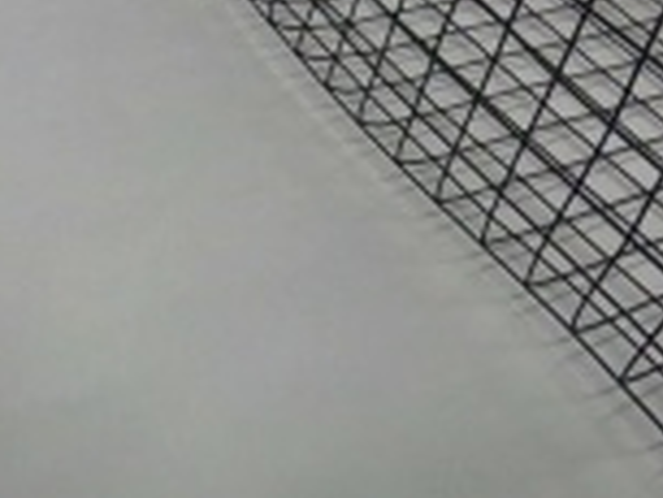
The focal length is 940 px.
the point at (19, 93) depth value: 8.3 inches.
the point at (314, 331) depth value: 6.9 inches.
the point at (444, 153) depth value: 8.8 inches.
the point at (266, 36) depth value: 9.6 inches.
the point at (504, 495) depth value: 6.2 inches.
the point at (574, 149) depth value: 9.2 inches.
